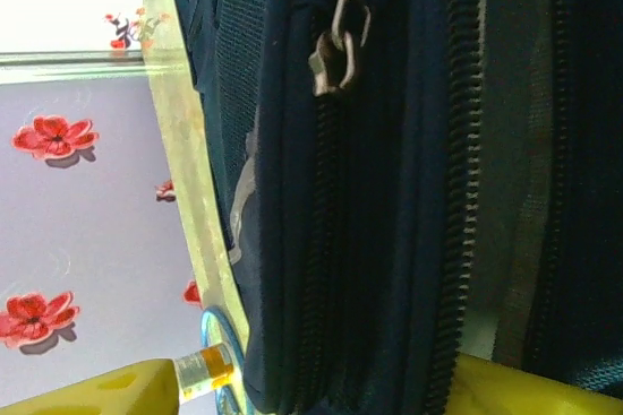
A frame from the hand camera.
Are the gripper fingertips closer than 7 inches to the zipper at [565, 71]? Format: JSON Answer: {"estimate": true}
